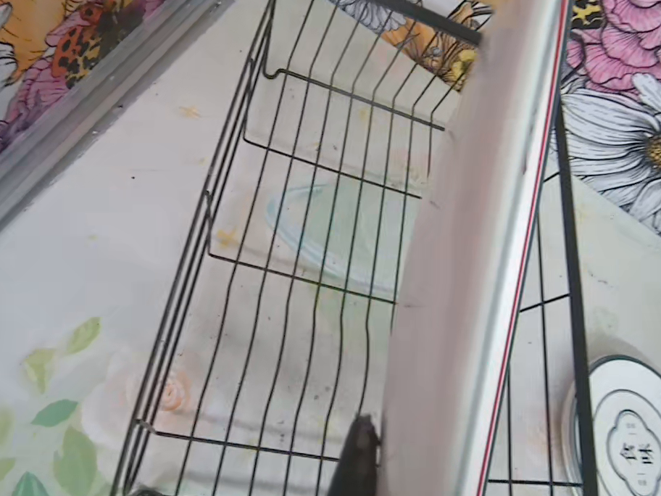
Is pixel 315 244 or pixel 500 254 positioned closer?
pixel 500 254

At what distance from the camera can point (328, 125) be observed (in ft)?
1.853

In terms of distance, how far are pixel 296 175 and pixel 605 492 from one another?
17.10 inches

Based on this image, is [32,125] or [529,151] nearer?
[529,151]

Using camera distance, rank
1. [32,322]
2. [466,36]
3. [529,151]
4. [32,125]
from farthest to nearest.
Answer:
1. [32,125]
2. [466,36]
3. [32,322]
4. [529,151]

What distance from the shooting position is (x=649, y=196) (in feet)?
2.071

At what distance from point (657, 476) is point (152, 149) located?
0.610 m

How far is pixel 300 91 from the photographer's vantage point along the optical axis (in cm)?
56.9

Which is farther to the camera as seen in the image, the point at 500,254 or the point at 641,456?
the point at 641,456

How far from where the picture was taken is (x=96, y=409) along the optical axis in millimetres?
425

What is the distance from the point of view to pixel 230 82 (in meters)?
0.546

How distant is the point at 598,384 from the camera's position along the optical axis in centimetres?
53.3

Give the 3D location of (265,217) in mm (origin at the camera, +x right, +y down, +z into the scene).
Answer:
(-63, -32, 507)

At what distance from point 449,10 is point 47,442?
0.549 metres

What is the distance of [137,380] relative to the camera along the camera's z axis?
17.23 inches

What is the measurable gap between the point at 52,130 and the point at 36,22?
0.116 meters

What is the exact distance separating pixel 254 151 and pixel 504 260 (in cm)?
48.3

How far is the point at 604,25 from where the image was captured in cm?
47.7

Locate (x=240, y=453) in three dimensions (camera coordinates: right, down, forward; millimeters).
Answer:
(-69, 152, 442)

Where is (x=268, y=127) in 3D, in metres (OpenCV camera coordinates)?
(-0.067, -0.128, 0.542)

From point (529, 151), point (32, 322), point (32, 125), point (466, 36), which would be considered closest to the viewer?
point (529, 151)

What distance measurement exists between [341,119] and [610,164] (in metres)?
0.376

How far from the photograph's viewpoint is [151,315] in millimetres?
454
